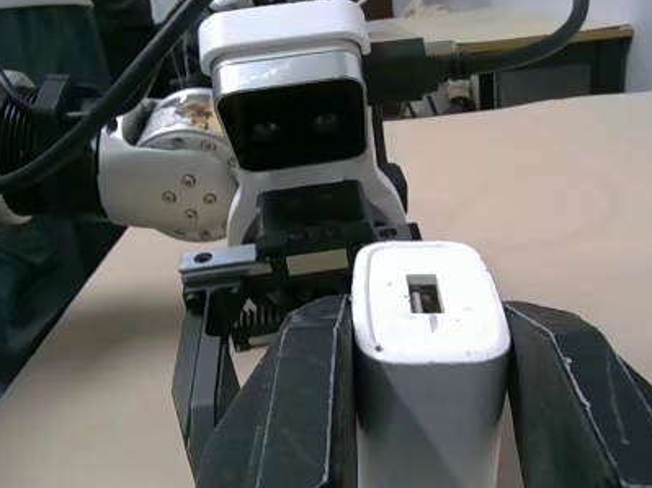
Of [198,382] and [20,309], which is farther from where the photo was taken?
[20,309]

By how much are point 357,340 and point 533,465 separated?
0.090ft

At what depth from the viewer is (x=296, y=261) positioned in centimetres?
19.2

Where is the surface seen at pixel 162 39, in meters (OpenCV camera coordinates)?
(-0.045, -0.057, 0.185)

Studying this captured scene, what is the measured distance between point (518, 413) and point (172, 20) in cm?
14.9

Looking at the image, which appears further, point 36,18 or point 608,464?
point 36,18

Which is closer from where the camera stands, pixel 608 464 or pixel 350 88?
pixel 608 464

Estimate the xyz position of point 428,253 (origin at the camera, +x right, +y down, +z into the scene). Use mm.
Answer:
(16, 2, 102)

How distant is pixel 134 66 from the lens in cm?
18.4

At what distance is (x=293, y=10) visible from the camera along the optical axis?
0.580 ft

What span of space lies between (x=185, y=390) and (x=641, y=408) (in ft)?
0.40

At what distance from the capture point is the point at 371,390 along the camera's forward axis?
0.284 ft

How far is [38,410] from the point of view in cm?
25.7

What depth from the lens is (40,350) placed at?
0.30 meters

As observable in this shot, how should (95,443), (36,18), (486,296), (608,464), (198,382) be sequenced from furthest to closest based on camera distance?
(36,18) → (95,443) → (198,382) → (486,296) → (608,464)

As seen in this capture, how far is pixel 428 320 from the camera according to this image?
89mm

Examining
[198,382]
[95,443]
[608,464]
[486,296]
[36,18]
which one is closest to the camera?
[608,464]

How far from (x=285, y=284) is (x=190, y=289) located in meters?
0.03

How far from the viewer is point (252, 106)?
173mm

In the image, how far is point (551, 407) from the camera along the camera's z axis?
72mm

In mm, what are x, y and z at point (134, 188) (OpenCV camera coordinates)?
(-81, -24, 281)
